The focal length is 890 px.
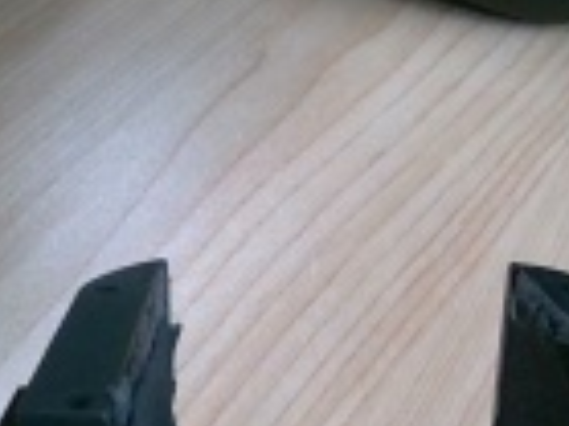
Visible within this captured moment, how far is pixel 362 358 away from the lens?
21.7cm

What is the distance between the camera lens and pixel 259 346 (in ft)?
0.681

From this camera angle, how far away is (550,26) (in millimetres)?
316

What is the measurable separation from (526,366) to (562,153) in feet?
0.643

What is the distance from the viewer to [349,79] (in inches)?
10.39

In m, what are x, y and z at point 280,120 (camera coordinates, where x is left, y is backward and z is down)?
(0.001, -0.245, -0.024)

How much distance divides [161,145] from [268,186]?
2.9cm

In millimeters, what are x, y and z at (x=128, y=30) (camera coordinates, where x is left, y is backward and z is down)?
(41, -240, -47)

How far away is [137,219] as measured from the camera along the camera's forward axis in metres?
0.211

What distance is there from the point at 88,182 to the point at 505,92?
0.143m

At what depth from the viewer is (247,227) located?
22.3 cm

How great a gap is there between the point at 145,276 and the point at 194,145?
0.125 m

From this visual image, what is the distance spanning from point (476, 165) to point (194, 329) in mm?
108

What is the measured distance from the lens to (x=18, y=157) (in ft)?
0.679

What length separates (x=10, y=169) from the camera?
204mm

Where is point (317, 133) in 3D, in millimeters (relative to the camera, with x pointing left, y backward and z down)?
(-9, -248, -21)

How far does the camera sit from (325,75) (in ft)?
0.855
